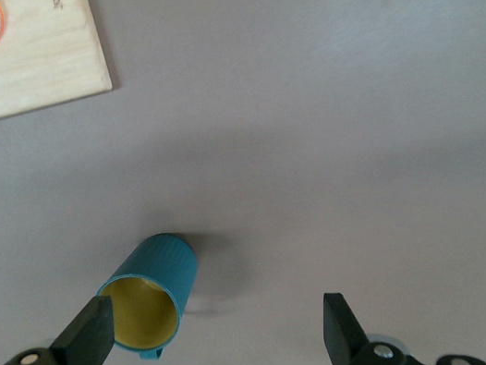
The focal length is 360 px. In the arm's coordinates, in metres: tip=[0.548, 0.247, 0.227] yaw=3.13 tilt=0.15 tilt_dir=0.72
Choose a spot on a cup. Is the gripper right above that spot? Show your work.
Cup: pixel (167, 274)
Where the gripper would land: (252, 181)
Gap right in the picture ≈ -0.072 m
Gap up in the picture ≈ -0.067 m
Picture right, in the arm's axes = (cos(yaw), sin(yaw)) = (cos(3.13), sin(3.13)) = (-1.000, 0.012)
Picture up, in the arm's axes = (-sin(yaw), cos(yaw)) = (-0.012, -1.000)
Move = gap right × picture right + gap up × picture up = -0.072 × (-1.000, 0.012) + (-0.067) × (-0.012, -1.000) = (0.073, 0.066) m
New position = tip + move = (0.548, 0.247) + (0.073, 0.066) = (0.621, 0.313) m
Length of the move = √(0.073² + 0.066²) = 0.098 m
Lined up (within 0.02 m)? 0.098 ≥ 0.02, so no
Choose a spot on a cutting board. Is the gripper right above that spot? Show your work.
Cutting board: pixel (46, 62)
Where the gripper would land: (252, 181)
Gap right in the picture ≈ -0.208 m
Gap up in the picture ≈ 0.128 m
Picture right, in the arm's axes = (cos(yaw), sin(yaw)) = (cos(3.13), sin(3.13)) = (-1.000, 0.012)
Picture up, in the arm's axes = (-sin(yaw), cos(yaw)) = (-0.012, -1.000)
Move = gap right × picture right + gap up × picture up = -0.208 × (-1.000, 0.012) + 0.128 × (-0.012, -1.000) = (0.206, -0.130) m
New position = tip + move = (0.548, 0.247) + (0.206, -0.130) = (0.754, 0.117) m
Length of the move = √(0.206² + (-0.130)²) = 0.244 m
Lined up (within 0.02 m)? 0.244 ≥ 0.02, so no
